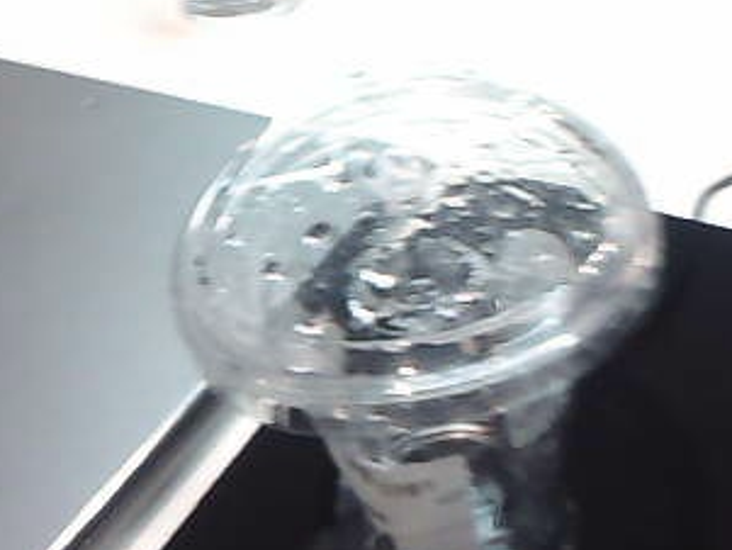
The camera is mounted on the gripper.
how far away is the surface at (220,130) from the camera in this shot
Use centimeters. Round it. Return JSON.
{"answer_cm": 41}
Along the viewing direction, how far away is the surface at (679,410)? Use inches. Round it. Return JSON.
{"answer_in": 12}
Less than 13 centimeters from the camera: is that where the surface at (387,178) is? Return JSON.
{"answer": false}
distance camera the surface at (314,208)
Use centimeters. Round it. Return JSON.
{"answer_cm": 22}
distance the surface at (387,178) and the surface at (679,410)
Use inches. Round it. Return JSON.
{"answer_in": 5}
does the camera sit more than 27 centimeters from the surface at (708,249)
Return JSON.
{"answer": true}
